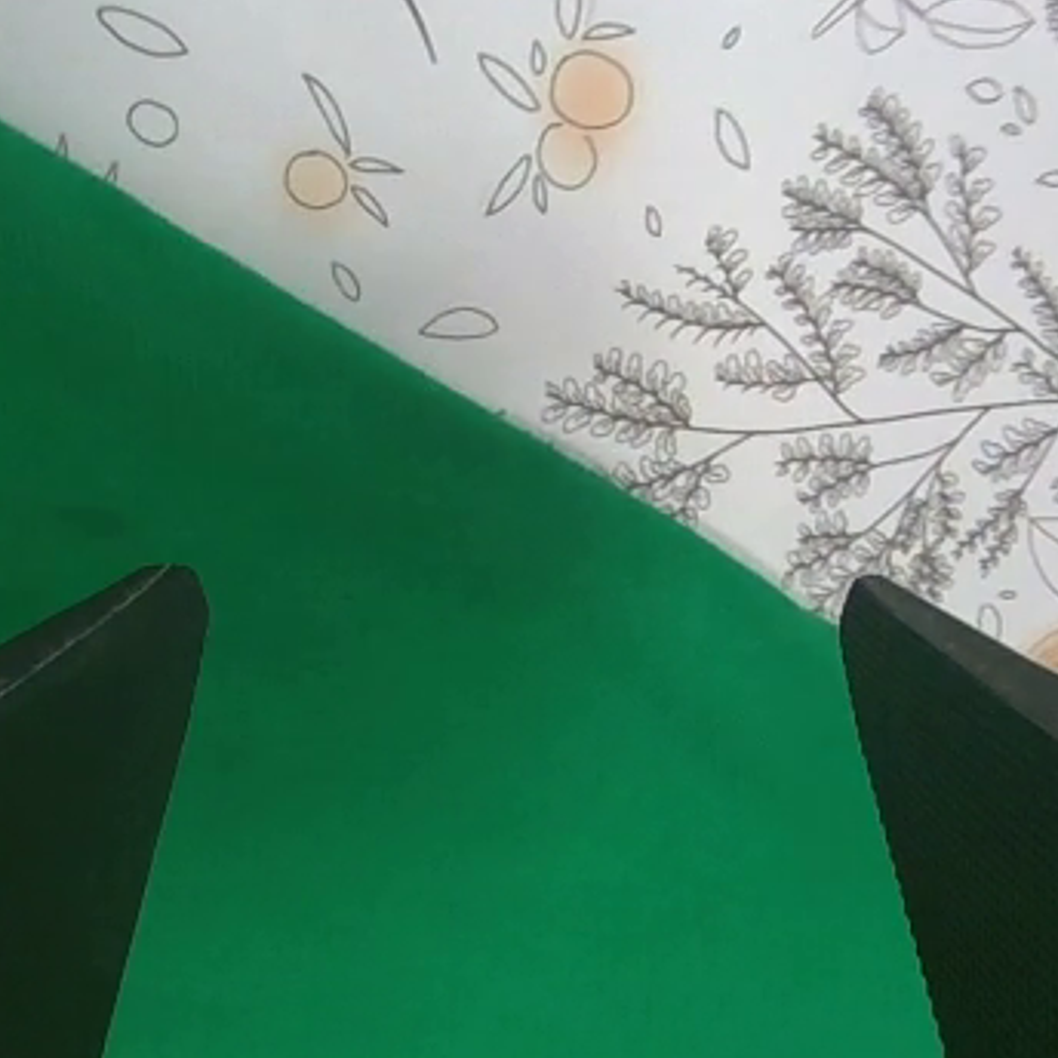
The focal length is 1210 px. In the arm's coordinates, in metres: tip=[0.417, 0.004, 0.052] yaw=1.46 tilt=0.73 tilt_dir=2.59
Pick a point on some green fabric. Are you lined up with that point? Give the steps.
Green fabric: at (524, 893)
Spot straight below the gripper: (434, 523)
Error right in the image ≈ 0.015 m
Error up in the image ≈ -0.067 m
Image right, in the arm's axes = (cos(yaw), sin(yaw)) = (cos(1.46), sin(1.46)) = (0.111, 0.994)
Image up, in the arm's axes = (-sin(yaw), cos(yaw)) = (-0.994, 0.111)
Move = error right × image right + error up × image up = 0.015 × (0.111, 0.994) + (-0.067) × (-0.994, 0.111) = (0.068, 0.007) m
Target = tip + move = (0.417, 0.004) + (0.068, 0.007) = (0.485, 0.011) m
Length of the move = √(0.068² + 0.007²) = 0.068 m
Lined up (within 0.02 m)? 0.068 ≥ 0.02, so no
